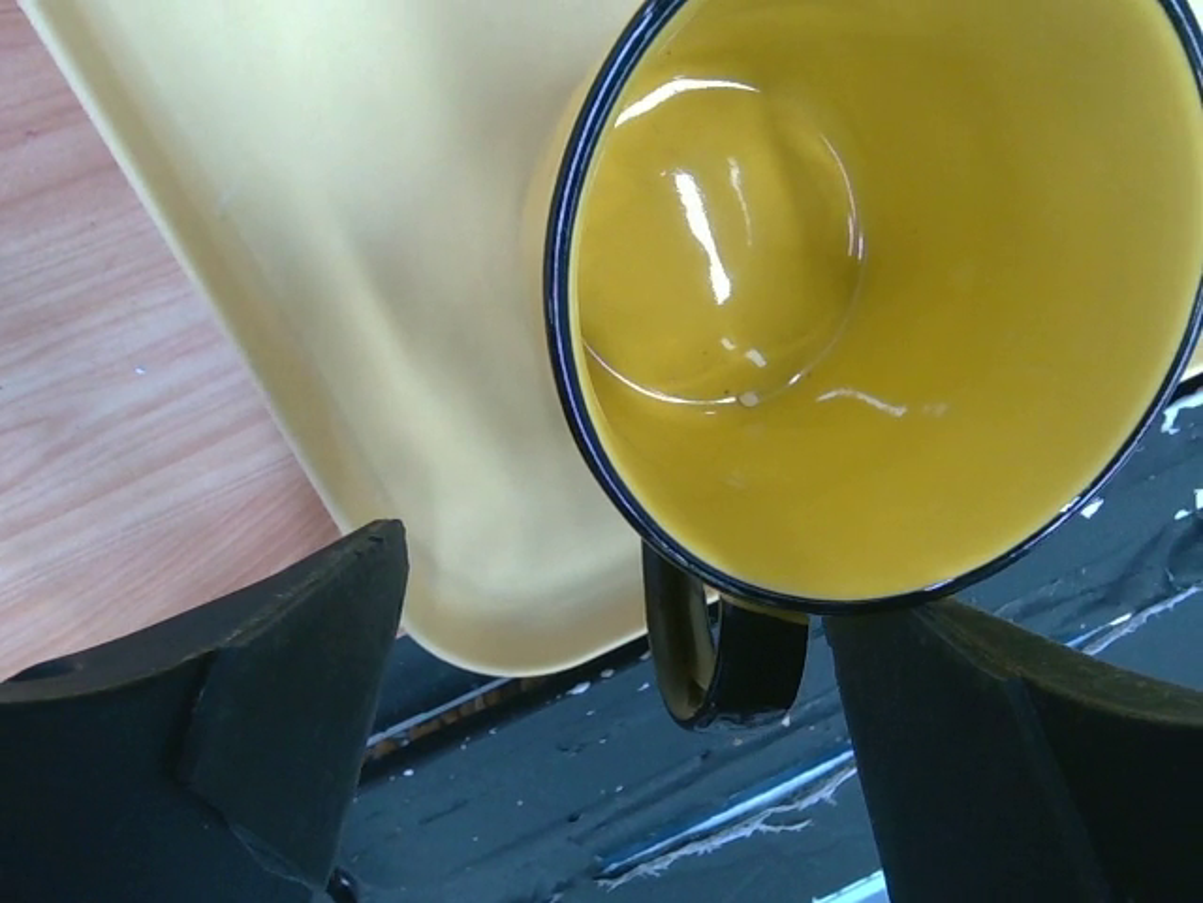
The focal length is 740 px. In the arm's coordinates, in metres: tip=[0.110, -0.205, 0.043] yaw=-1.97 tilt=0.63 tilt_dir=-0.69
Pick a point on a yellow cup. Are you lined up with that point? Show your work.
Yellow cup: at (874, 249)
Where the gripper would land if lowered vertically: (584, 499)
Gap right in the image ≈ 0.055 m
Gap up in the image ≈ 0.059 m
Image right, in the arm's axes = (cos(yaw), sin(yaw)) = (cos(-1.97), sin(-1.97)) = (-0.389, -0.921)
Image up, in the arm's axes = (-sin(yaw), cos(yaw)) = (0.921, -0.389)
Move = gap right × image right + gap up × image up = 0.055 × (-0.389, -0.921) + 0.059 × (0.921, -0.389) = (0.033, -0.074) m
New position = tip + move = (0.110, -0.205) + (0.033, -0.074) = (0.143, -0.279) m
Distance to move = √(0.033² + (-0.074)²) = 0.081 m
Lined up (within 0.02 m)? 0.081 ≥ 0.02, so no
